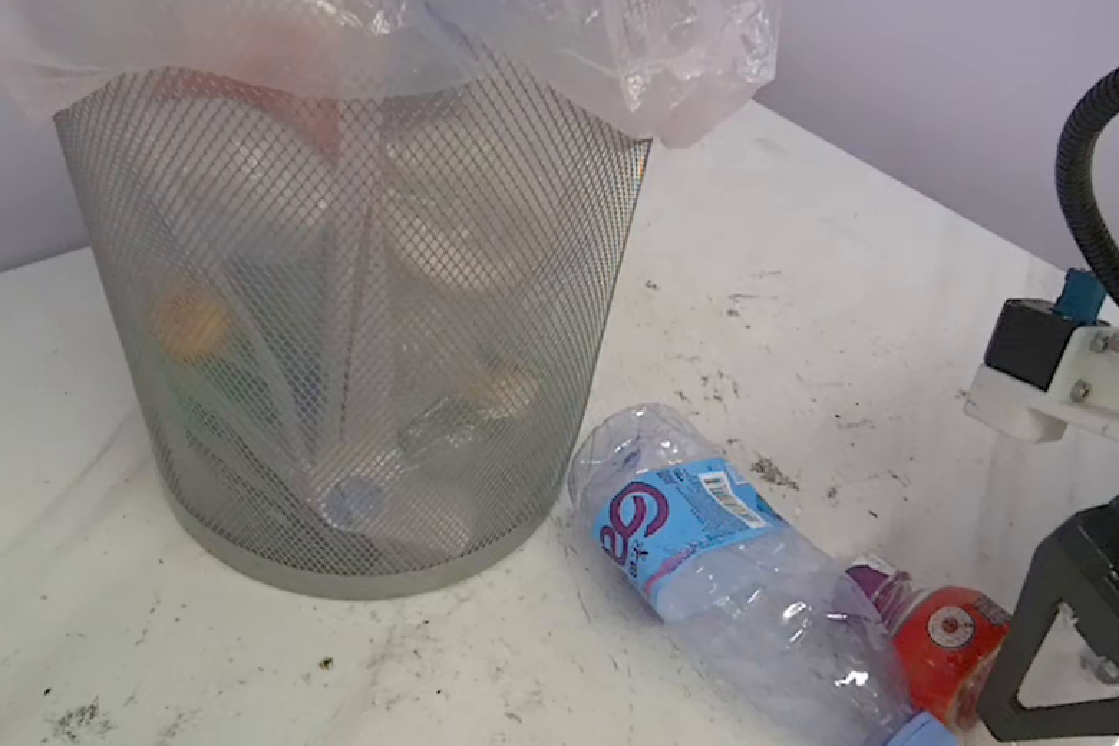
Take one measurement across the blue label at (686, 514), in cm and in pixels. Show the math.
Actual span ≈ 7.0 cm
Edges: (612, 559), (741, 482)
Span in the image = √((741 - 612)² + (559 - 482)²) = 150 px
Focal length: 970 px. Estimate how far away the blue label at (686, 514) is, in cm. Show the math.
Depth = focal length × actual span / span in the image = 970 × 7.0 / 150 = 45.3 cm
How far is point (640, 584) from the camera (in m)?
0.42
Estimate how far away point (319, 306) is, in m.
0.33
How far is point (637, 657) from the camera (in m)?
0.43
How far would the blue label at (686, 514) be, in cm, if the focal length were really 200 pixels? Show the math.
Depth = focal length × actual span / span in the image = 200 × 7.0 / 150 = 9.3 cm
